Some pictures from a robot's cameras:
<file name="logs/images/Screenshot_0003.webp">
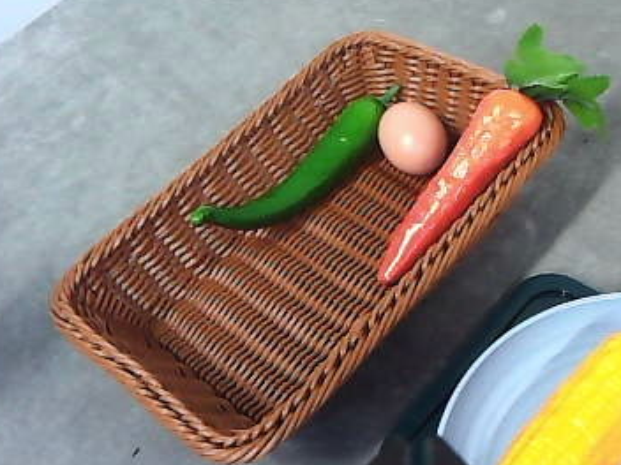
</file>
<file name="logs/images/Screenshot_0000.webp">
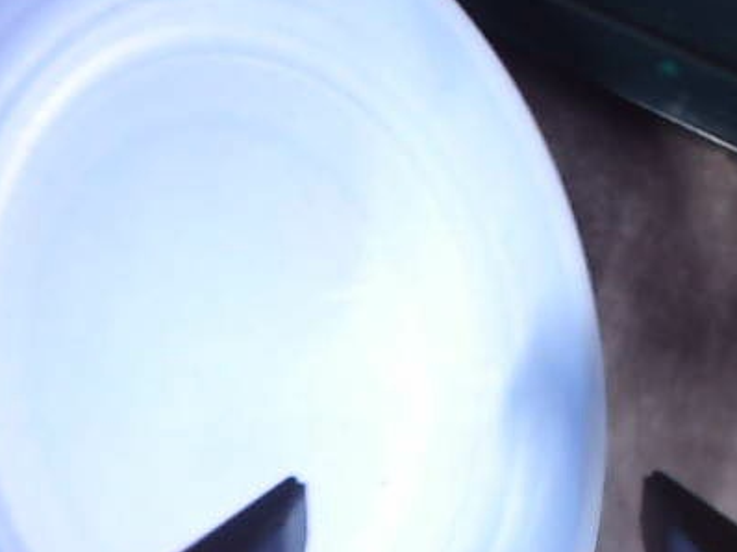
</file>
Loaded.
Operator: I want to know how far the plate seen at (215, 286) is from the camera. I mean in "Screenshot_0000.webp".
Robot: Around 18.6 centimeters.
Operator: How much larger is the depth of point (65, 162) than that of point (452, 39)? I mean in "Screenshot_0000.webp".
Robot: Around 7.3 centimeters.
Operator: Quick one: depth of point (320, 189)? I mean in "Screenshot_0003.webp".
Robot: Around 53.3 centimeters.
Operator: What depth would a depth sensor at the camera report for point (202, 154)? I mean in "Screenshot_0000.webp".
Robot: Around 18.6 centimeters.
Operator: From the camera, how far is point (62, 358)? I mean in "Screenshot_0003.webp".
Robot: Around 54.6 centimeters.
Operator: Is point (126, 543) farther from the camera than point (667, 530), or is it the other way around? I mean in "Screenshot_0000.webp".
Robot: Point (126, 543).
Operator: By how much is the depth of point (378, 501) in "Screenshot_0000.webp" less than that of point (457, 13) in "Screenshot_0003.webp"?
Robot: 49.3 centimeters.
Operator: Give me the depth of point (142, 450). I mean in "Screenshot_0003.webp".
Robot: Around 47.9 centimeters.
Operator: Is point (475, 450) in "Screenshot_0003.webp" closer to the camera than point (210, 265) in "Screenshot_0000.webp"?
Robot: Nope.
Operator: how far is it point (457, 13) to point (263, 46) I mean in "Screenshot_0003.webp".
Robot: Around 17.0 centimeters.
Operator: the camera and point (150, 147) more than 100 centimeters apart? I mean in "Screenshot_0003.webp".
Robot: Nope.
